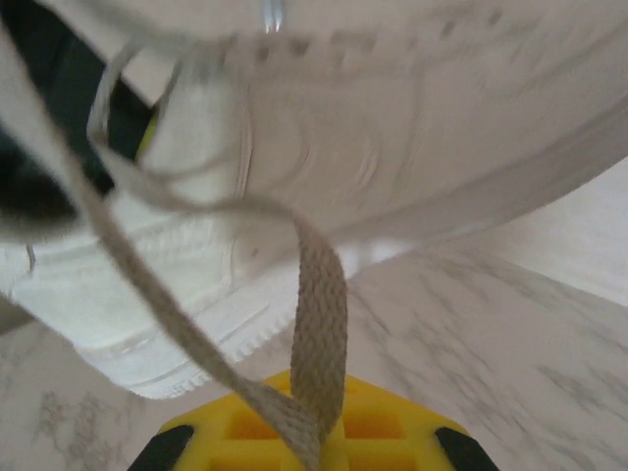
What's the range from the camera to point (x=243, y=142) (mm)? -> around 116 millimetres
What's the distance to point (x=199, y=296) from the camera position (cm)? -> around 13.7 centimetres
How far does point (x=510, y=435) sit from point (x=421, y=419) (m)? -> around 0.379 metres
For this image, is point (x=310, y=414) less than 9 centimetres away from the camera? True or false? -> true
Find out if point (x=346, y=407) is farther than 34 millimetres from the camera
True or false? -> true
